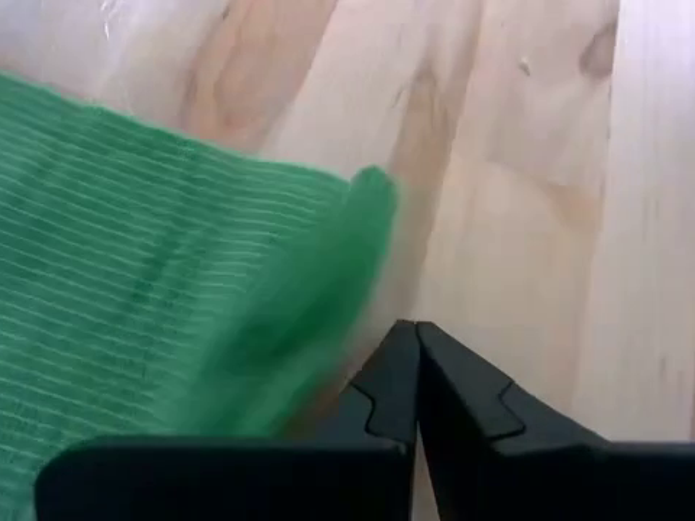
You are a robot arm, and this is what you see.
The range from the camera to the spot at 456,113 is 12.3cm.
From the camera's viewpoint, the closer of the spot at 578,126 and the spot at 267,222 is the spot at 267,222.
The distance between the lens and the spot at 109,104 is 11.2cm.
